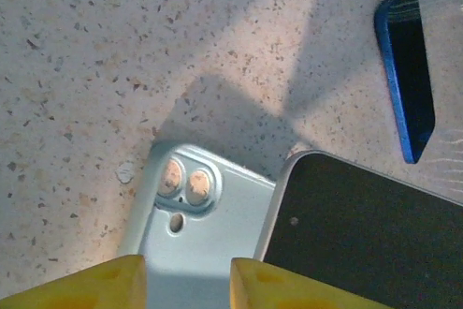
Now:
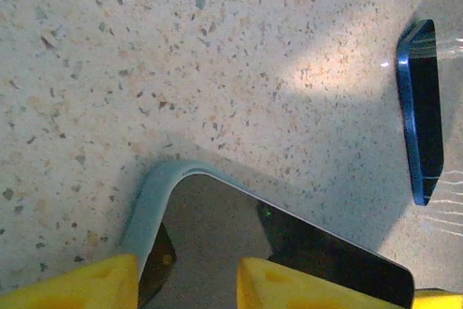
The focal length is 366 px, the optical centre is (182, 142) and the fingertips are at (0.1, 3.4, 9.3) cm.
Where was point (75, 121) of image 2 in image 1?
[61, 105]
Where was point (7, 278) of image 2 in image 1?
[17, 231]
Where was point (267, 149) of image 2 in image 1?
[240, 118]
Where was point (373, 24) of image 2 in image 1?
out of view
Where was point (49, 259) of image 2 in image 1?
[49, 216]
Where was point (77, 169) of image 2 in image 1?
[66, 144]
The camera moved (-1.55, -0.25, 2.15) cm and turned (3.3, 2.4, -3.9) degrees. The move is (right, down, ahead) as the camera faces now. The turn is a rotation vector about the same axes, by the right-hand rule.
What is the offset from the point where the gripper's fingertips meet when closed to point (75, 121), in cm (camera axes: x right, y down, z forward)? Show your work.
Match in image 1: (61, 105)
Lens distortion: small
Without the rotation = (61, 105) rotated by (-3.3, -2.4, 3.9) degrees = (47, 117)
Parallax in x = 47 − 75 = -28 px
Pixels from centre = 47 − 182 = -135 px
Depth = (focal length × move right − pixels from centre × move ahead) ÷ parallax = (366 × (-1.55) − (-135) × 2.15) ÷ (-28) = (-567.3 − (-290.25)) ÷ (-28) = -277.05 ÷ (-28) = 9.9 cm
Right of the camera = (x − centre x) × depth ÷ focal length = (75 − 182) × 9.9 ÷ 366 = -2.9 cm
Down from the camera = (y − centre y) × depth ÷ focal length = (121 − 142) × 9.9 ÷ 366 = -0.6 cm
Offset = (right, down, depth) − fingertips = (-2.9, -0.6, 9.9) − (0.1, 3.4, 9.3) = (-3.0, -4.0, 0.6) cm
Between the fingers? no
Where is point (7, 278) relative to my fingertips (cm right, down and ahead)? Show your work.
Match in image 1: (17, 231)
Lens distortion: small
Without the rotation = (17, 231) rotated by (-3.3, -2.4, 3.9) degrees = (-11, 243)
Parallax in y = 243 − 278 = -35 px
Pixels from centre = 243 − 142 = 101 px
Depth = (focal length × move down − pixels from centre × move ahead) ÷ parallax = (366 × (-0.25) − 101 × 2.15) ÷ (-35) = (-91.5 − 217.15) ÷ (-35) = -308.65 ÷ (-35) = 8.8 cm
Right of the camera = (x − centre x) × depth ÷ focal length = (7 − 182) × 8.8 ÷ 366 = -4.2 cm
Down from the camera = (y − centre y) × depth ÷ focal length = (278 − 142) × 8.8 ÷ 366 = 3.3 cm
Offset = (right, down, depth) − fingertips = (-4.2, 3.3, 8.8) − (0.1, 3.4, 9.3) = (-4.3, -0.1, -0.5) cm
Between the fingers? maybe
